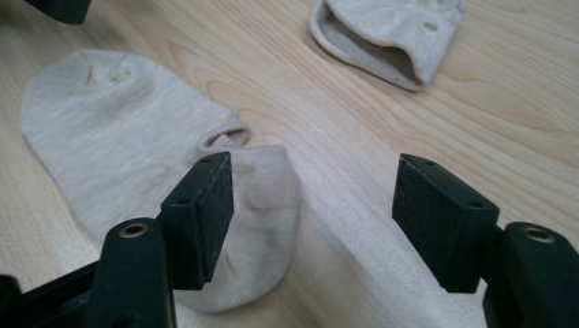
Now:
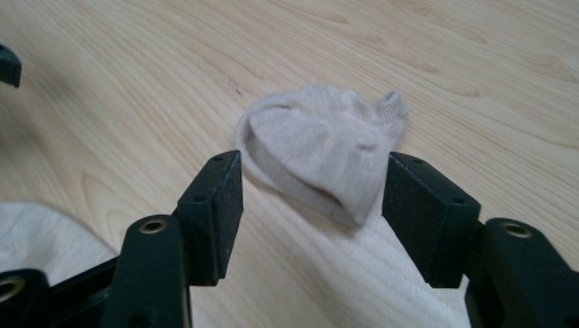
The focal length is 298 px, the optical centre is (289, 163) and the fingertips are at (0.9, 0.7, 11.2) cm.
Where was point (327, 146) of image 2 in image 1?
[394, 23]
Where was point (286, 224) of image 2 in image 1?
[354, 87]
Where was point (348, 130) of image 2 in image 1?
[413, 13]
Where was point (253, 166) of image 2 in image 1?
[325, 41]
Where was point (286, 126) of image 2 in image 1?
[358, 6]
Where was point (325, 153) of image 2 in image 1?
[393, 27]
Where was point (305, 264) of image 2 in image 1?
[374, 115]
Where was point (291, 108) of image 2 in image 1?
out of view
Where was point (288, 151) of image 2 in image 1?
[362, 20]
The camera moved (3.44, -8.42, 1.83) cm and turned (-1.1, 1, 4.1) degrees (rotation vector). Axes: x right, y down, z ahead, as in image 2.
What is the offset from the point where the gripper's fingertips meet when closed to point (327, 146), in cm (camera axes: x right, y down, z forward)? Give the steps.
Match in image 1: (394, 23)
Lens distortion: small
Without the rotation = (394, 23) rotated by (1.1, -1, -4.1) degrees = (379, 10)
Parallax in y = 10 - 146 = -136 px
Pixels from centre = 10 - 163 = -153 px
Depth = (focal length · move down - pixels from centre · move ahead) / parallax = (298 · (-8.42) - (-153) · 1.83) / (-136) = (-2509.16 - (-279.99)) / (-136) = -2229.17 / (-136) = 16.4 cm
Right of the camera = (x - centre x) · depth / focal length = (327 - 289) · 16.4 / 298 = 2.1 cm
Down from the camera = (y - centre y) · depth / focal length = (146 - 163) · 16.4 / 298 = -0.9 cm
From the fingertips = (right, down, depth) - fingertips = (2.1, -0.9, 16.4) - (0.9, 0.7, 11.2) = (1.2, -1.6, 5.2) cm
Would closing now pinch that exact spot? no
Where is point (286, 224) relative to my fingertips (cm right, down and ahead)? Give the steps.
Match in image 1: (354, 87)
Lens distortion: small
Without the rotation = (354, 87) rotated by (1.1, -1, -4.1) degrees = (343, 77)
Parallax in y = 77 - 224 = -147 px
Pixels from centre = 77 - 163 = -86 px
Depth = (focal length · move down - pixels from centre · move ahead) / parallax = (298 · (-8.42) - (-86) · 1.83) / (-147) = (-2509.16 - (-157.38)) / (-147) = -2351.78 / (-147) = 16.0 cm
Right of the camera = (x - centre x) · depth / focal length = (286 - 289) · 16.0 / 298 = -0.2 cm
Down from the camera = (y - centre y) · depth / focal length = (224 - 163) · 16.0 / 298 = 3.3 cm
From the fingertips = (right, down, depth) - fingertips = (-0.2, 3.3, 16.0) - (0.9, 0.7, 11.2) = (-1.1, 2.6, 4.8) cm
Would closing now pinch that exact spot? no
